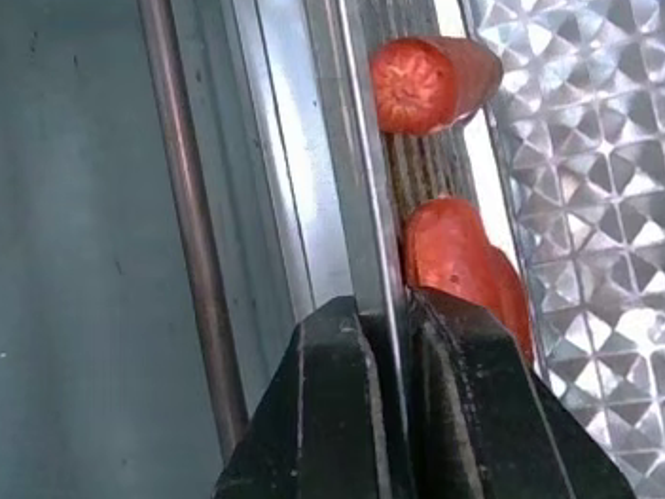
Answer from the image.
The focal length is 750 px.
* **pixel of the sausage tray:** x=618, y=184
